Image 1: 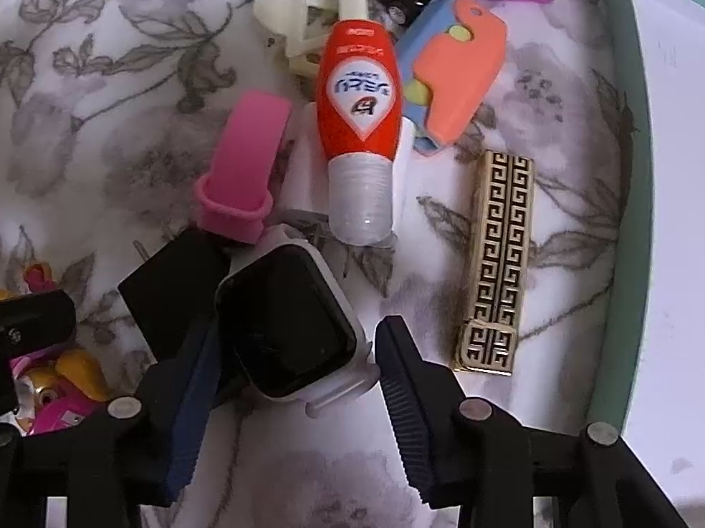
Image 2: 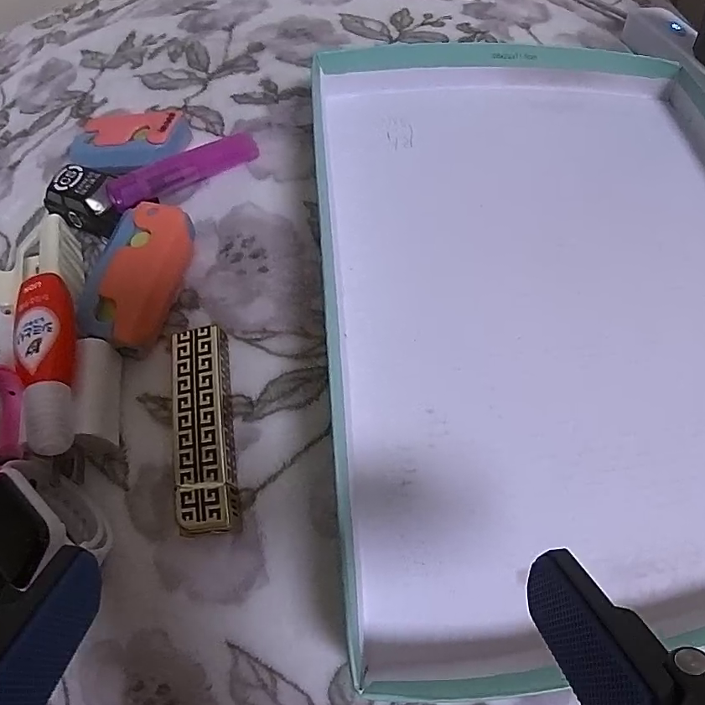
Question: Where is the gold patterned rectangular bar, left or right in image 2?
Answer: left

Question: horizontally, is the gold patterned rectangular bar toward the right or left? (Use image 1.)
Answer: right

